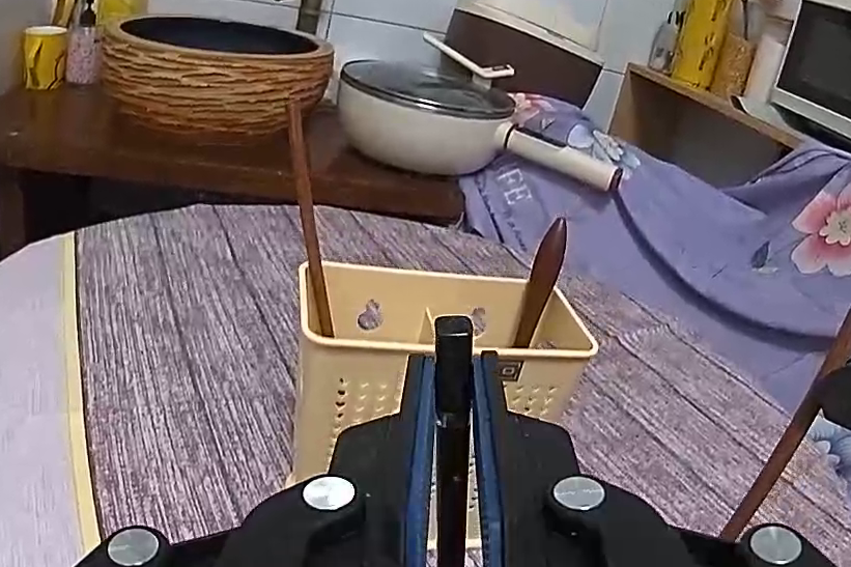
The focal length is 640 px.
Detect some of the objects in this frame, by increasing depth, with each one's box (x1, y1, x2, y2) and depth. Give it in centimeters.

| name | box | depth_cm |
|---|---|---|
| beige plastic basket | [292, 262, 598, 481] | 34.0 |
| brown woven basin | [102, 16, 334, 137] | 79.7 |
| white pan with lid | [337, 60, 619, 192] | 89.4 |

